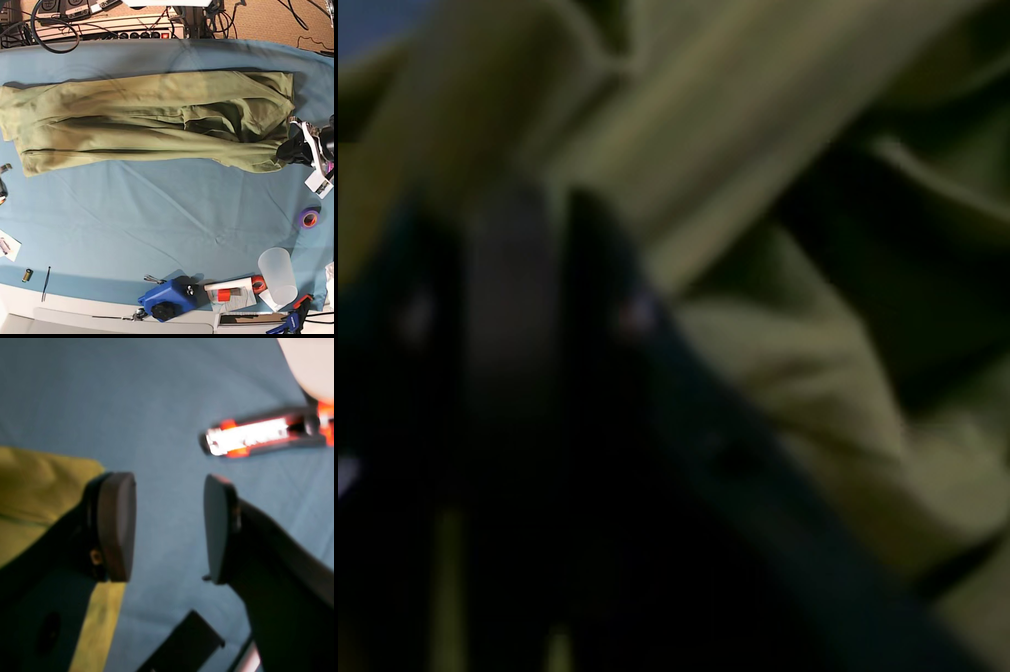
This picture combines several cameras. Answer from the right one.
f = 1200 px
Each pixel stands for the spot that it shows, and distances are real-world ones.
### How long would a straight line from the point at x=996, y=249 to the point at x=727, y=333 be?
2.2 in

### i need the depth for the point at x=501, y=407
3.8 in

### How far is the point at x=996, y=249 from me, looking through this camera?
8.6 in

### Depth estimate for the point at x=776, y=477, please.
3.2 in

### Which is further off, the point at x=894, y=260 or the point at x=760, y=34?
the point at x=894, y=260

### How far into the scene is the point at x=910, y=338, counting from the camera?
8.7 in

### Tell me how far into the scene the point at x=727, y=333 sits, measured from the camera.
7.5 in

